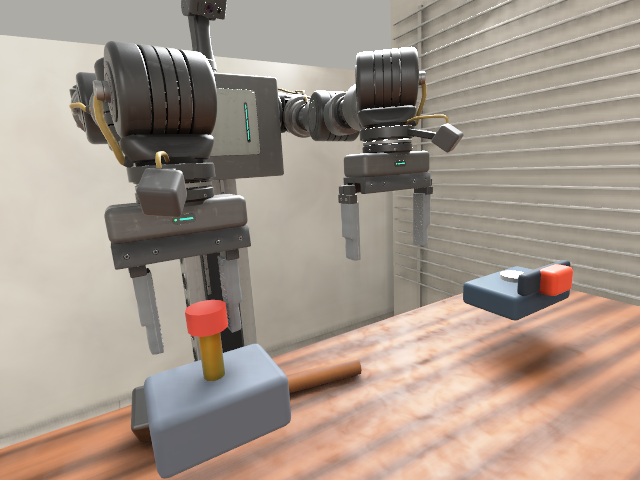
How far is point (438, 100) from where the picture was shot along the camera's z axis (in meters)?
1.84

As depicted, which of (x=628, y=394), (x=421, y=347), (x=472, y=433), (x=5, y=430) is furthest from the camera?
(x=5, y=430)

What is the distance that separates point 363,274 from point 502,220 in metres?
0.96

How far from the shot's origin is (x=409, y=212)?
215.0cm

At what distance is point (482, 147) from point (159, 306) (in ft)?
5.72

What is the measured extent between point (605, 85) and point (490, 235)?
723 millimetres

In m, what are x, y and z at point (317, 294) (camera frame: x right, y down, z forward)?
(-0.016, 0.340, 2.180)

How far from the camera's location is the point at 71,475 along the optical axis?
1.274ft

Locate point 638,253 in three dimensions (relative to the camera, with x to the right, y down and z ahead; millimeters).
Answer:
(1108, 47, 1215)

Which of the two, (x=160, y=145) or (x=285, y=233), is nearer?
(x=160, y=145)

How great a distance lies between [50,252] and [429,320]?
5.120ft

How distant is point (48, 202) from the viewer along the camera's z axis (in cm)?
144.2

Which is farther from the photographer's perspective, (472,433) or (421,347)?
(421,347)

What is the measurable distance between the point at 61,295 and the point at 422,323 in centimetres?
155.7

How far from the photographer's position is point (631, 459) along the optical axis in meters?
0.37

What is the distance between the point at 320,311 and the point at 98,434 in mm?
1799

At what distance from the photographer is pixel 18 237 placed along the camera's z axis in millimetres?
1411

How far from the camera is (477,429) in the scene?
0.42 m

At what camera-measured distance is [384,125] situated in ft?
1.39

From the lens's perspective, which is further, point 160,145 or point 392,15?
point 392,15

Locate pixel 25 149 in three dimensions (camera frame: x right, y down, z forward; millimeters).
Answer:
(-1164, -358, 1380)

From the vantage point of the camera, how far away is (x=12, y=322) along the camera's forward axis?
1444 mm

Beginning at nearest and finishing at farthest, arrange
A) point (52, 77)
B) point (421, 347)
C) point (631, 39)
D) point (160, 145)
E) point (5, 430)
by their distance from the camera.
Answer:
point (160, 145), point (421, 347), point (631, 39), point (52, 77), point (5, 430)
